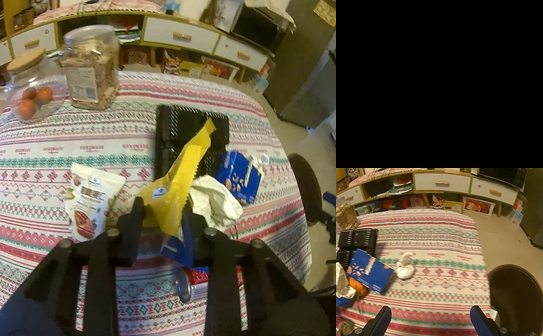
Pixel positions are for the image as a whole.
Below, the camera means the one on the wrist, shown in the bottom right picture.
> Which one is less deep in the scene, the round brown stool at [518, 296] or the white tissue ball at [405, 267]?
white tissue ball
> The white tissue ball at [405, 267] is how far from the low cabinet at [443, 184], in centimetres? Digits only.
93
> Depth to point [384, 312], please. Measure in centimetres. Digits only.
8
